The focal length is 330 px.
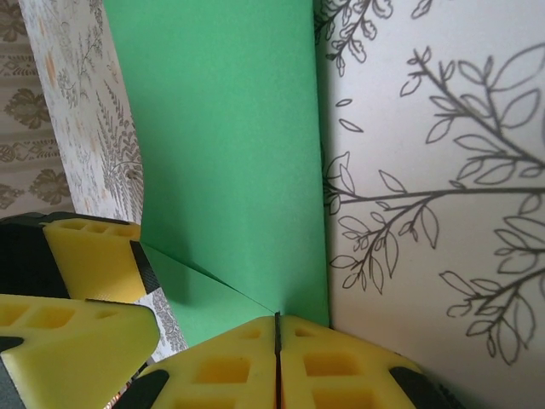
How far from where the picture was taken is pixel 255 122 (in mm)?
76

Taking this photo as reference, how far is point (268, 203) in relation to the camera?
3.17 inches

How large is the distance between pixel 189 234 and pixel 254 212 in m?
0.040

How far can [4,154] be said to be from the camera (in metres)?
0.566

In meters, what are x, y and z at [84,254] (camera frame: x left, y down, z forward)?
(0.090, 0.024, 0.156)

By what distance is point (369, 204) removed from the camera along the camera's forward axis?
0.209 feet

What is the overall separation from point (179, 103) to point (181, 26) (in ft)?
0.068

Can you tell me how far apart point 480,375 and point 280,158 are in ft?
0.178

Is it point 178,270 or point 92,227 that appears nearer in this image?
point 178,270

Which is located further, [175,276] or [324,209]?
[175,276]

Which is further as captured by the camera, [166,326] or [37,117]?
[37,117]

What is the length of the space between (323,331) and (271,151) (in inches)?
1.73

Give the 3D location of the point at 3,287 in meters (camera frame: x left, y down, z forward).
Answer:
(0.127, 0.039, 0.154)

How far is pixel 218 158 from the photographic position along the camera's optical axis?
0.090 metres

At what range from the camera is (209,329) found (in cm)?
12.3

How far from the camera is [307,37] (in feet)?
0.206

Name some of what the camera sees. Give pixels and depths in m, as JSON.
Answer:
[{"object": "paper", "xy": [230, 145], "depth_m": 0.084}]

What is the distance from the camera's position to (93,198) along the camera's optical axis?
35.9 cm
